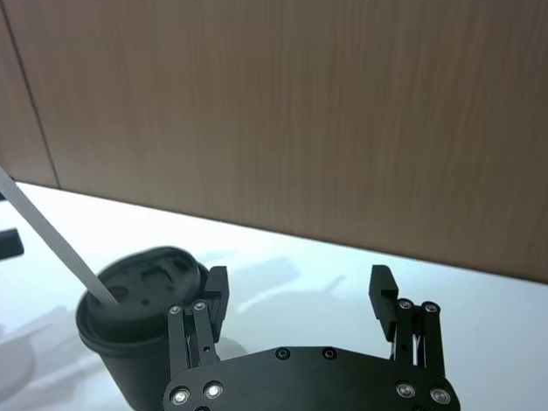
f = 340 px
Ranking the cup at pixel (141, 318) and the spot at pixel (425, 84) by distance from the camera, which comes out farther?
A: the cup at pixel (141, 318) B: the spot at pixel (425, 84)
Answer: B
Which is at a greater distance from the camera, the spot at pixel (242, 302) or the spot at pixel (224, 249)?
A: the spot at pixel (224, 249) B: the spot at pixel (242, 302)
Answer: A
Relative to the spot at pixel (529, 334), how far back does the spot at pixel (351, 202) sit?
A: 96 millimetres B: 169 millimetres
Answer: A
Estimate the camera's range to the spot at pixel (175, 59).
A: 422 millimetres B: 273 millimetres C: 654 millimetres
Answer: A
